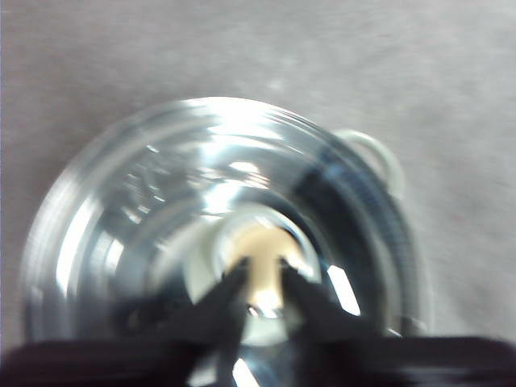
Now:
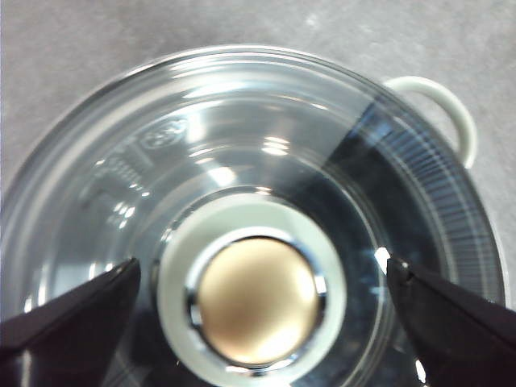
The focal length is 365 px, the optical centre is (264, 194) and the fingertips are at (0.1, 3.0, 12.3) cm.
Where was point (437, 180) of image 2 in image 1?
[373, 206]
